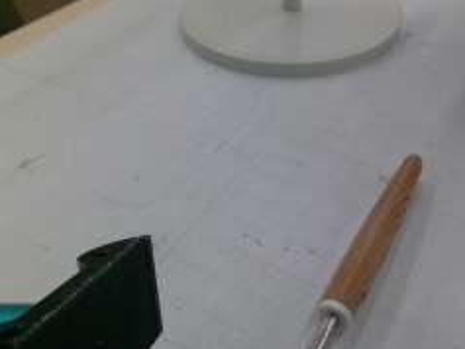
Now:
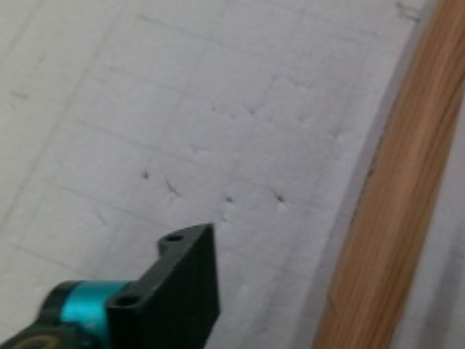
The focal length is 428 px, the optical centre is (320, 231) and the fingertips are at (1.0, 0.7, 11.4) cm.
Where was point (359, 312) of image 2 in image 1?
[346, 279]
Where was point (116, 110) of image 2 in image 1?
[235, 207]
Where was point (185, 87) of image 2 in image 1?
[270, 200]
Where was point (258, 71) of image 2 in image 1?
[307, 197]
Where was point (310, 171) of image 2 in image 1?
[329, 241]
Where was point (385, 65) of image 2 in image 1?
[371, 200]
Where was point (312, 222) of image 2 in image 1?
[328, 263]
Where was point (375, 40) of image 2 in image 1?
[368, 189]
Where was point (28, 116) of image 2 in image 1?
[192, 206]
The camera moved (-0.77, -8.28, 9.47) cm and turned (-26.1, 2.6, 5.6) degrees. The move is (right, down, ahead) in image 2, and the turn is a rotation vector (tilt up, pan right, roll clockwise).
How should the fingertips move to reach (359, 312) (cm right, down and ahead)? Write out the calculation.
Same point in image 1: (346, 279)
Lens distortion: small
Without the rotation = (346, 279) rotated by (26.1, -2.6, -5.6) degrees = (322, 76)
Parallax in y = 76 - 312 = -236 px
Pixels from centre = 76 - 231 = -155 px
Depth = (focal length · move down - pixels from centre · move ahead) / parallax = (428 · (-8.28) - (-155) · 9.47) / (-236) = (-3543.84 - (-1467.85)) / (-236) = -2075.99 / (-236) = 8.8 cm
Right of the camera = (x - centre x) · depth / focal length = (359 - 320) · 8.8 / 428 = 0.8 cm
Down from the camera = (y - centre y) · depth / focal length = (312 - 231) · 8.8 / 428 = 1.7 cm
From the fingertips = (right, down, depth) - fingertips = (0.8, 1.7, 8.8) - (1.0, 0.7, 11.4) = (-0.2, 1.0, -2.6) cm
Between the fingers? maybe
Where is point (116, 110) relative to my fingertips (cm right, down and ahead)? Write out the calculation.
Same point in image 1: (235, 207)
Lens distortion: small
Without the rotation = (235, 207) rotated by (26.1, -2.6, -5.6) degrees = (188, 1)
Parallax in y = 1 - 110 = -109 px
Pixels from centre = 1 - 231 = -230 px
Depth = (focal length · move down - pixels from centre · move ahead) / parallax = (428 · (-8.28) - (-230) · 9.47) / (-109) = (-3543.84 - (-2178.1)) / (-109) = -1365.74 / (-109) = 12.5 cm
Right of the camera = (x - centre x) · depth / focal length = (116 - 320) · 12.5 / 428 = -6.0 cm
Down from the camera = (y - centre y) · depth / focal length = (110 - 231) · 12.5 / 428 = -3.5 cm
From the fingertips = (right, down, depth) - fingertips = (-6.0, -3.5, 12.5) - (1.0, 0.7, 11.4) = (-7.0, -4.2, 1.1) cm
Between the fingers? no
